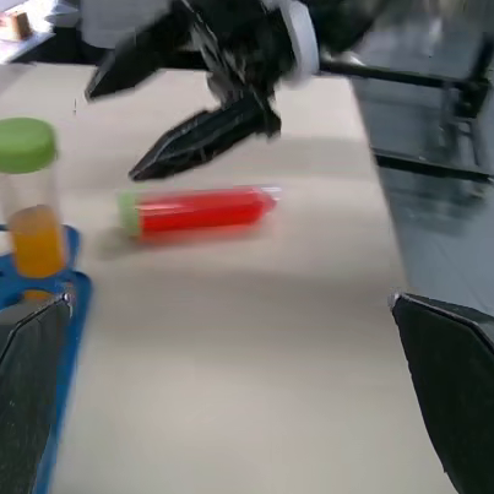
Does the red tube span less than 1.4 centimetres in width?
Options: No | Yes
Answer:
No
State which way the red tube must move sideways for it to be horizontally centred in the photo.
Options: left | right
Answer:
right
